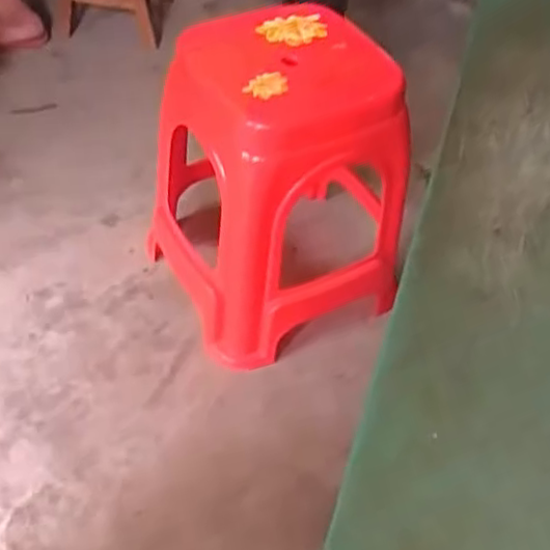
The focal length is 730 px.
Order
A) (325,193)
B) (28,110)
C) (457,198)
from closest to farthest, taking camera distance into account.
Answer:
(457,198) → (325,193) → (28,110)

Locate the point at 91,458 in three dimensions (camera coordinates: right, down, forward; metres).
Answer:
(-0.288, 0.288, 1.149)

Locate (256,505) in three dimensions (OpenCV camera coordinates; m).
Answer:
(-0.027, 0.346, 1.096)

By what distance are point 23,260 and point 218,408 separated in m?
0.49

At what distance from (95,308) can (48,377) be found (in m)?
0.16

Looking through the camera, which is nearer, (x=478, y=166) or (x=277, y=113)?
(x=478, y=166)

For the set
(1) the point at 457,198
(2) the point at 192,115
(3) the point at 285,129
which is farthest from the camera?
(2) the point at 192,115

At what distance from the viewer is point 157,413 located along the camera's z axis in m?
1.19

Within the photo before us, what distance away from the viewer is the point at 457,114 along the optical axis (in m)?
0.81

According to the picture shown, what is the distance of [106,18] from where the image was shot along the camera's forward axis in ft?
5.71

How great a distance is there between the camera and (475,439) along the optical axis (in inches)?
21.51

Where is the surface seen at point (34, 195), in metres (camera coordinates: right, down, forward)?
(-0.499, -0.165, 1.523)

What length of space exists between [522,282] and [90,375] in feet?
2.66

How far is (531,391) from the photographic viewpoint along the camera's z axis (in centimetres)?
57.0

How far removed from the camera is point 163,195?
4.217ft

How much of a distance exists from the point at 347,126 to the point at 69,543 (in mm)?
716

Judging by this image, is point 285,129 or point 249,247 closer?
point 285,129

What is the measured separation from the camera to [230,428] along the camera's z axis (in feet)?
3.88

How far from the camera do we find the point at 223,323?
4.180ft

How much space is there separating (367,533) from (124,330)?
879 mm

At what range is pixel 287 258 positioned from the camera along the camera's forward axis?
1.42m

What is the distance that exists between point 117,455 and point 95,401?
0.11 metres

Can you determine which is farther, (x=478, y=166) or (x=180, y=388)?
(x=180, y=388)
